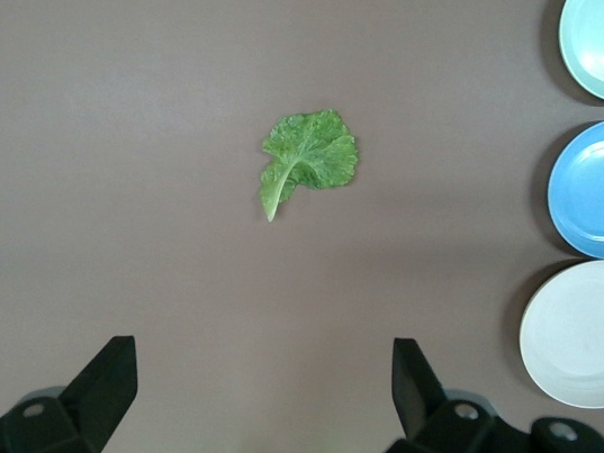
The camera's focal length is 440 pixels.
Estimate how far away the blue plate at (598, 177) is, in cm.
61.9
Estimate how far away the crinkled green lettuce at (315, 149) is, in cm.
62.4
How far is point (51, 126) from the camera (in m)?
0.62
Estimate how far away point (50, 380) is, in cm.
67.7
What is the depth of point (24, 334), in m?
0.67
